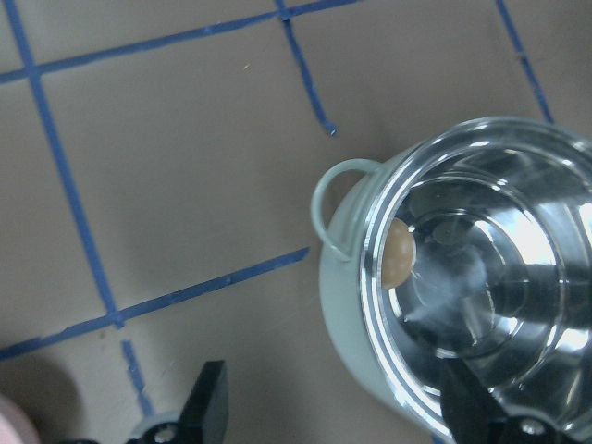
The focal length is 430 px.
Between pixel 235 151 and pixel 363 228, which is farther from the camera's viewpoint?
pixel 235 151

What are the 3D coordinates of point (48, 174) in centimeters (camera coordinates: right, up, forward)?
(-22.8, 4.2, 38.7)

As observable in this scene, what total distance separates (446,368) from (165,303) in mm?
302

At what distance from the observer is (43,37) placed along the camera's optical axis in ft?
1.302

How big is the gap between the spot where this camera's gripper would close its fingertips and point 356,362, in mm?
162

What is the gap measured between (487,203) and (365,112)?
0.482 ft

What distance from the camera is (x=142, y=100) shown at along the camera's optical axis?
40.3 centimetres

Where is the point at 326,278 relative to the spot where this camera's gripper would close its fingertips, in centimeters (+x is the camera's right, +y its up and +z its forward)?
(1.1, 1.0, 20.2)

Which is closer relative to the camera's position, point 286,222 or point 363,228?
point 363,228

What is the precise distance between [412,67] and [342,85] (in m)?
0.076

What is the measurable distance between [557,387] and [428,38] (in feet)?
1.147

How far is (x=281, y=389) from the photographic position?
39.6cm

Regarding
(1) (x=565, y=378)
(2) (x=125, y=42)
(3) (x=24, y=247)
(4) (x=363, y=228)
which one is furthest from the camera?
(2) (x=125, y=42)

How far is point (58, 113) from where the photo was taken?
39.2 cm

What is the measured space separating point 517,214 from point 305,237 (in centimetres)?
19.8

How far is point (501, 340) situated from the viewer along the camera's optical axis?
1.303 ft

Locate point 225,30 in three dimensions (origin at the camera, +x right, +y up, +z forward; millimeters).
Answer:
(-74, 187, 420)

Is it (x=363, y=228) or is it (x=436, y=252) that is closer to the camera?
(x=363, y=228)

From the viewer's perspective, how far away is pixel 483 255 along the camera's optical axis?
412mm

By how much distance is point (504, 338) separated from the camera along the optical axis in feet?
1.302

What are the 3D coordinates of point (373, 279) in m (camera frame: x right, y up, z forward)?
(0.047, -0.037, 0.272)

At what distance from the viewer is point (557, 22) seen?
0.467 metres

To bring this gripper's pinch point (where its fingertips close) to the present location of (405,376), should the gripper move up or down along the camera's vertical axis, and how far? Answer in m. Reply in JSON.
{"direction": "down", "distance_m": 0.033}

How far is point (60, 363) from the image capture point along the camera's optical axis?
0.373 meters

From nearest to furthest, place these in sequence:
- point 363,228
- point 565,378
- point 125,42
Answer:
point 363,228
point 565,378
point 125,42

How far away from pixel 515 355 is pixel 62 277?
412mm

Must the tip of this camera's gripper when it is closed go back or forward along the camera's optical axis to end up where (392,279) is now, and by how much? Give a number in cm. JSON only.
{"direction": "forward", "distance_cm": 21.4}
